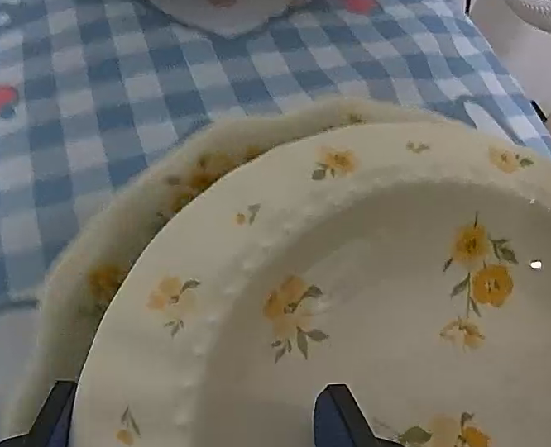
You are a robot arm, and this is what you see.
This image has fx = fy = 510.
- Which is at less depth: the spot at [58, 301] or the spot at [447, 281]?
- The spot at [58, 301]
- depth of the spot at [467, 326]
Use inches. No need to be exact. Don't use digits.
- Six inches
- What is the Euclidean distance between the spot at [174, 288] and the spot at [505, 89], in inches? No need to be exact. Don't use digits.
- Nine inches
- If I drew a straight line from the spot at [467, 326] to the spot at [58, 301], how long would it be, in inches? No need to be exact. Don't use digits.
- Five inches
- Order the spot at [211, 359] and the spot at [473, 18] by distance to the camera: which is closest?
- The spot at [211, 359]
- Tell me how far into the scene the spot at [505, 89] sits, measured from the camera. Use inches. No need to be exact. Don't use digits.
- Ten inches
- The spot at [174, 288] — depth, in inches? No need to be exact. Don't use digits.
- Five inches
